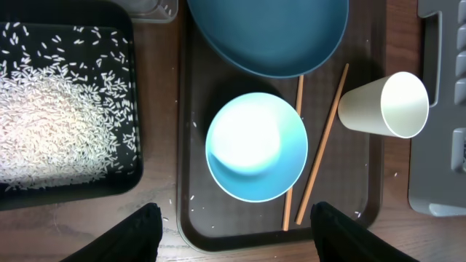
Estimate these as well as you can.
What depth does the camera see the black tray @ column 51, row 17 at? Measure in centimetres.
23.1
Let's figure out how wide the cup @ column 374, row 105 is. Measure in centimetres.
6.8
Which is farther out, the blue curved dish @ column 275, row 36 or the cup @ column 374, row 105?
blue curved dish
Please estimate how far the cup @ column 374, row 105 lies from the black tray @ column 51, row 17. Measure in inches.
13.8
